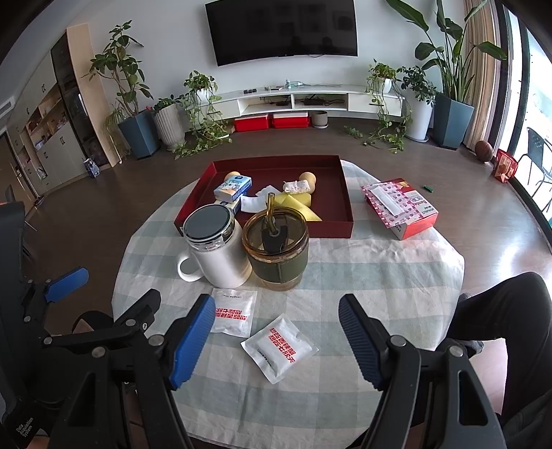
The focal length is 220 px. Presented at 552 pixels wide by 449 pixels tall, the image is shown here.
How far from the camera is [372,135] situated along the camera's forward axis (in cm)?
176.6

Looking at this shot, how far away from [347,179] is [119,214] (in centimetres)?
167.4

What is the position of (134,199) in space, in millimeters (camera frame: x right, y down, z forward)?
(-1160, -228, 1522)

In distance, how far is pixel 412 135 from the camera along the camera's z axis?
167.7 centimetres

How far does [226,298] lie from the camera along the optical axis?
32.8 cm

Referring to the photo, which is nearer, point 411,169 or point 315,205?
point 315,205

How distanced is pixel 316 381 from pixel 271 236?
205 millimetres

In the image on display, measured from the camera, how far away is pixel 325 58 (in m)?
1.598

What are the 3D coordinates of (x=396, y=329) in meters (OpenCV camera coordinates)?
(0.179, 0.151, 0.260)

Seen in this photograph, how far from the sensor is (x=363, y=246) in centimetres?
37.7

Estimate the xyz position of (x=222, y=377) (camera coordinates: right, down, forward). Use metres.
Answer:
(-0.076, 0.211, 0.241)

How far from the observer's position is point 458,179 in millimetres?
1253

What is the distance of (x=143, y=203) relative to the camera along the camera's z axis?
1444 millimetres

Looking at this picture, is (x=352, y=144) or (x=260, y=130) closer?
(x=352, y=144)

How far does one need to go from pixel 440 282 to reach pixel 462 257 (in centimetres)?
11.7

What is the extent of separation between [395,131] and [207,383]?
7.306ft

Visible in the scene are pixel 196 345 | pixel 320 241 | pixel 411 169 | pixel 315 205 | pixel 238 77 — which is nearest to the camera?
pixel 196 345

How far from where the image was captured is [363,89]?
5.226ft

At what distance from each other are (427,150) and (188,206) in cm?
202.4

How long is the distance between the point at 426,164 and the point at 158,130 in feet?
8.251

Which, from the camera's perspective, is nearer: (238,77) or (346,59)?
(346,59)

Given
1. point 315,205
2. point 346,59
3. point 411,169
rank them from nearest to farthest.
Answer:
point 315,205 → point 411,169 → point 346,59

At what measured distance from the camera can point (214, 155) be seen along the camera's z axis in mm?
1782
